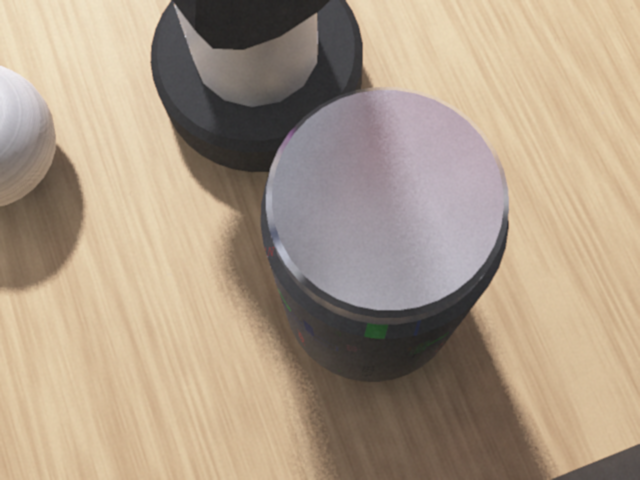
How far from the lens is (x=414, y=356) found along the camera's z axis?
0.333 metres

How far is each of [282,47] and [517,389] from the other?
185mm

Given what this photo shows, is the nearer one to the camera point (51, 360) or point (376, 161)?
point (376, 161)

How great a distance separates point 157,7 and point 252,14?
7.04 inches

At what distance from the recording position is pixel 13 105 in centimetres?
38.1

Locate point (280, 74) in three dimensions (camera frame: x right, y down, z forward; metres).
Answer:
(-0.017, -0.071, 0.378)

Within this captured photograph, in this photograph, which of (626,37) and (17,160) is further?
(626,37)

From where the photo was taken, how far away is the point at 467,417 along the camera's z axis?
39.7 cm

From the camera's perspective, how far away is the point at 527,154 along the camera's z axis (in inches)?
16.93

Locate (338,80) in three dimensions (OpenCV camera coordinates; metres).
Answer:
(0.009, -0.073, 0.404)

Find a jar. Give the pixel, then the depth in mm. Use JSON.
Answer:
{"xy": [383, 228], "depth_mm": 264}

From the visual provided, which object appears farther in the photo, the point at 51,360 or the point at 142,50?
the point at 142,50

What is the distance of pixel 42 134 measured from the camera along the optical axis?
39.3 centimetres

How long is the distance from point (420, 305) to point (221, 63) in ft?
0.520

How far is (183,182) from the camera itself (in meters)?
0.430

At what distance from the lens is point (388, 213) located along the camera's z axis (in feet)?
0.871

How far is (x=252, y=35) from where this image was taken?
1.005ft

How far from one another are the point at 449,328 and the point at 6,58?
0.930 feet
